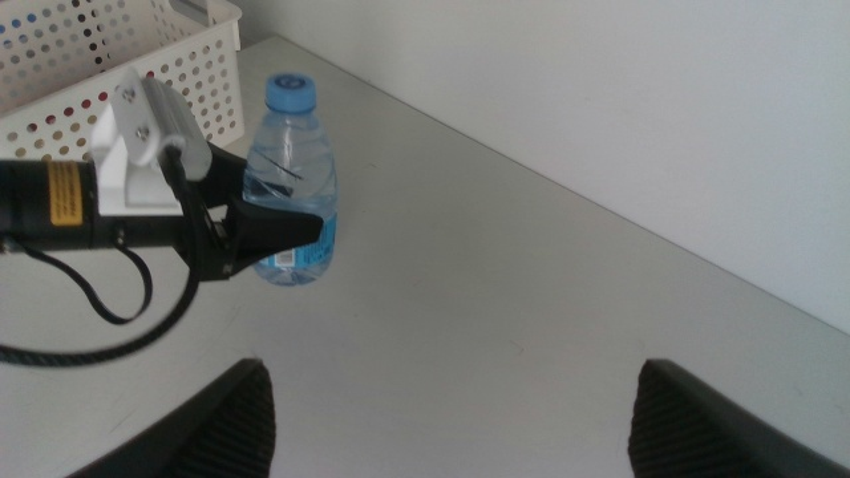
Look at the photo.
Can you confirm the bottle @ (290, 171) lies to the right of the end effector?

No

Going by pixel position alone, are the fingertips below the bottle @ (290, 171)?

Yes

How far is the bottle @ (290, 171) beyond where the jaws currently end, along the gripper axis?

0.314 meters

